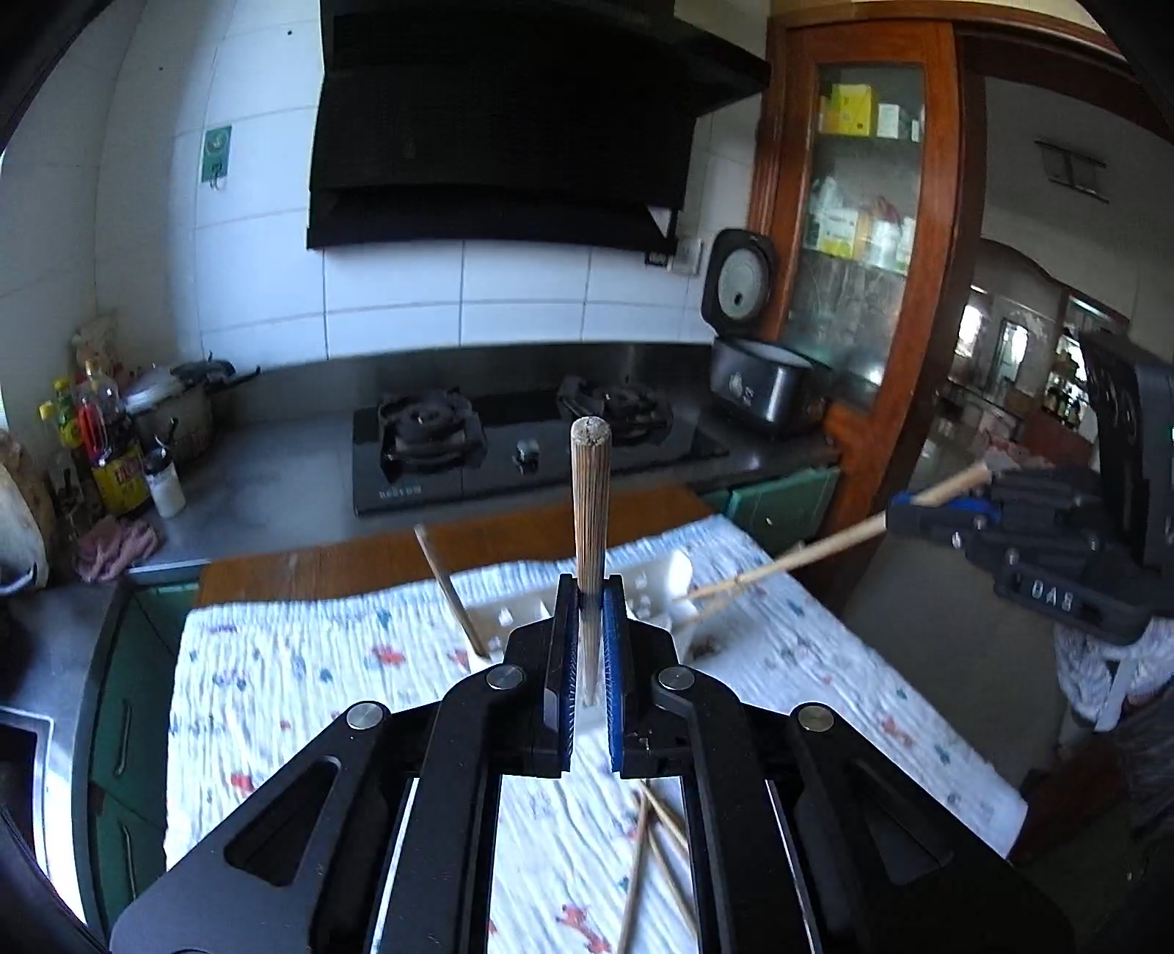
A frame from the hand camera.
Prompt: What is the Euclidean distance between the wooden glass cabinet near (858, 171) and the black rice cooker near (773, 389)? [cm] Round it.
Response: 71 cm

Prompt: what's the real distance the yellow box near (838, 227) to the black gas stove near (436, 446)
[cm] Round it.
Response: 118 cm

